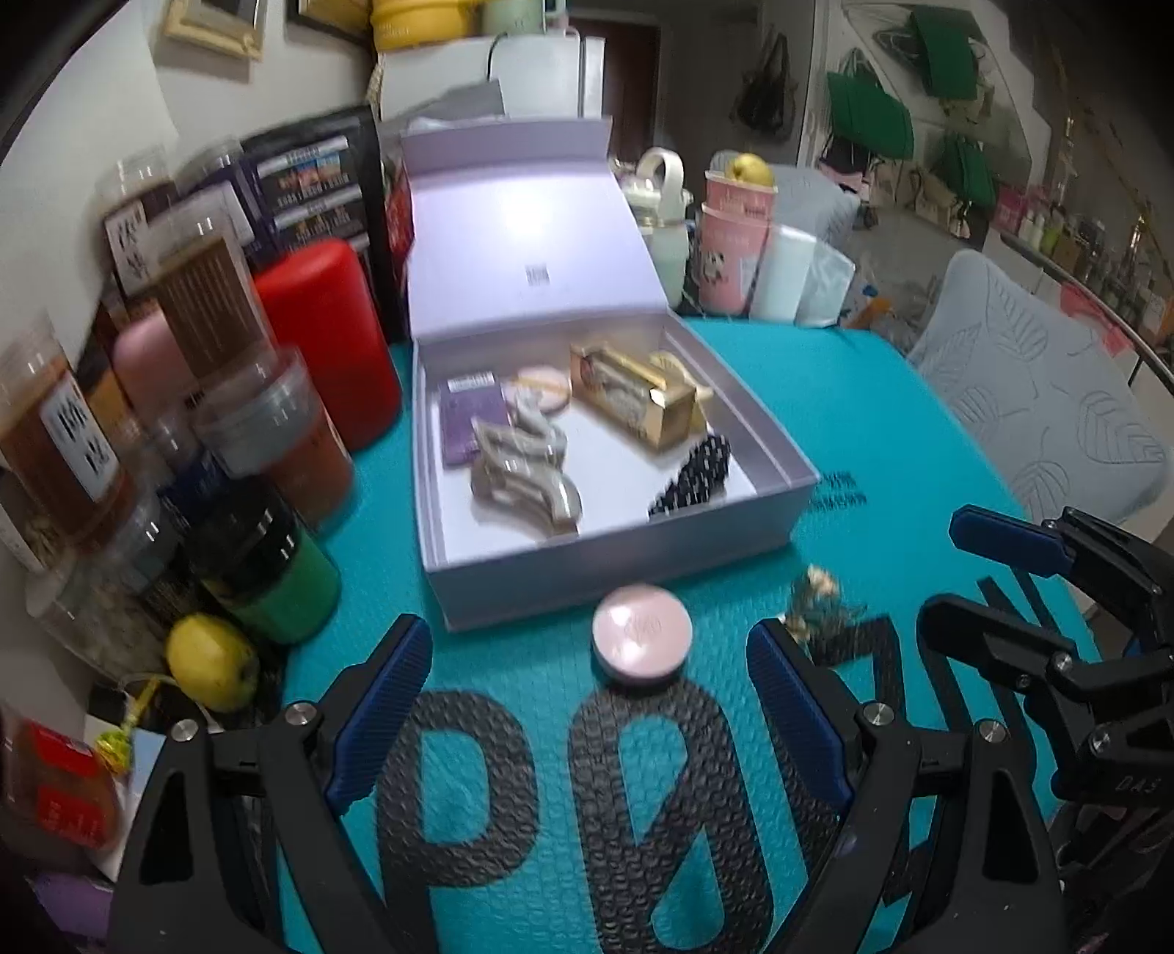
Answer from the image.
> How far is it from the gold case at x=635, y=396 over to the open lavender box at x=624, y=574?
5.5 in.
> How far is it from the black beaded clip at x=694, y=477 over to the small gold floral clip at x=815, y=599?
4.3 in.
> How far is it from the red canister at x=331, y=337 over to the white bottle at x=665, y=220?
13.5 in.
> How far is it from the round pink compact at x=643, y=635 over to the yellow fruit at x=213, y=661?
9.0 in.
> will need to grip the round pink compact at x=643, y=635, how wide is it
2.0 in.
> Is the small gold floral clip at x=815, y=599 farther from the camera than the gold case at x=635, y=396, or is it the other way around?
The gold case.
